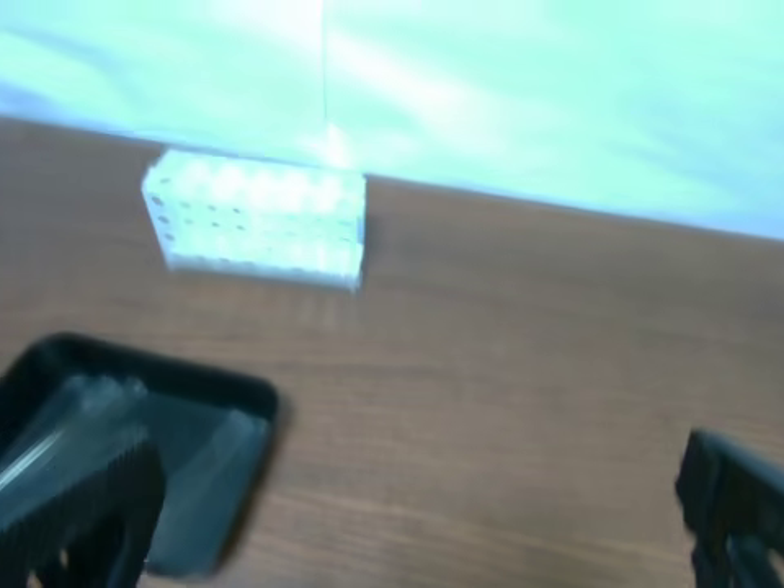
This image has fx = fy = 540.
lateral correction for the rack located at (255, 214):
left
L/R offset from the gripper to the tray located at (97, 428):
23.9 centimetres left
the tray located at (97, 428) ahead of fingertips along the approach axis:
17.5 centimetres
fingertip plane to the rack located at (255, 214):
32.7 centimetres
